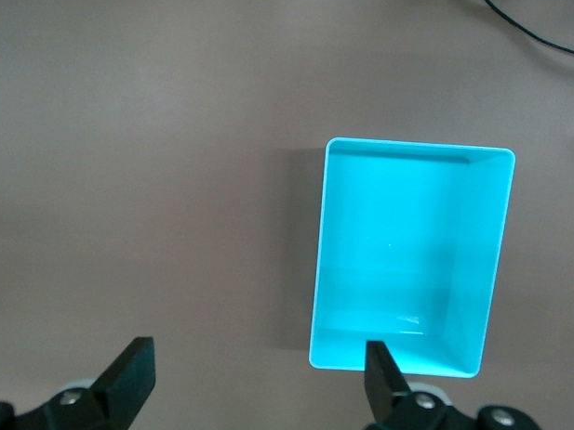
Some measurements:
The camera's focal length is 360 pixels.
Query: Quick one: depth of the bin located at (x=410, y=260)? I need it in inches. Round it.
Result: 23 inches
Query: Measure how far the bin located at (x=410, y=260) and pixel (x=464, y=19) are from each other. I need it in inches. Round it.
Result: 14 inches
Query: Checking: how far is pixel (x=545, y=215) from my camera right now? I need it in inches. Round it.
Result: 22 inches
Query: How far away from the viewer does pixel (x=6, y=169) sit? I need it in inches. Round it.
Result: 22 inches
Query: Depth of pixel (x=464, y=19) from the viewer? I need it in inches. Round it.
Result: 20 inches
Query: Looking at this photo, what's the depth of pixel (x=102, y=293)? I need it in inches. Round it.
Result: 24 inches
